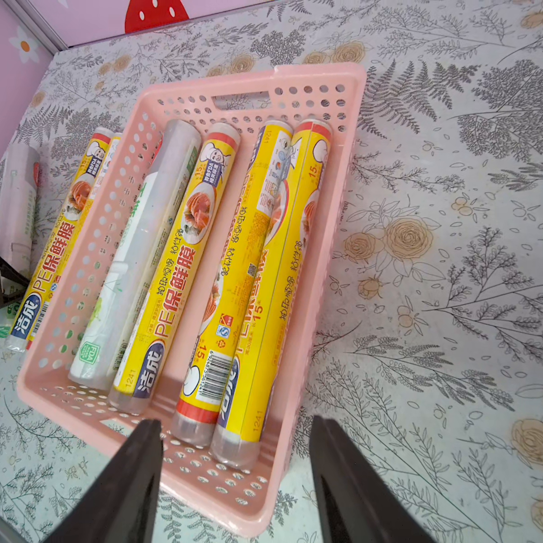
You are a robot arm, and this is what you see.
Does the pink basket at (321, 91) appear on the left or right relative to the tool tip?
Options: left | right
right
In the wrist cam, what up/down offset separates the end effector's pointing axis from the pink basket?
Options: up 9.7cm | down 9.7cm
up 9.7cm
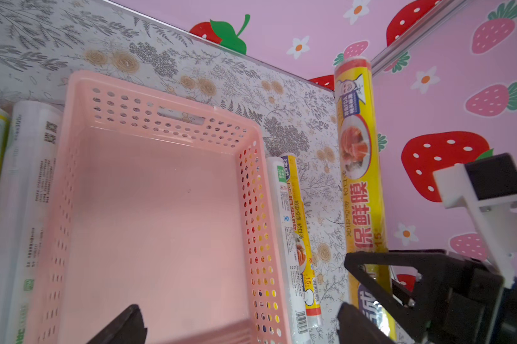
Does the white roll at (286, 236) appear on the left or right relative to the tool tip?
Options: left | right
right
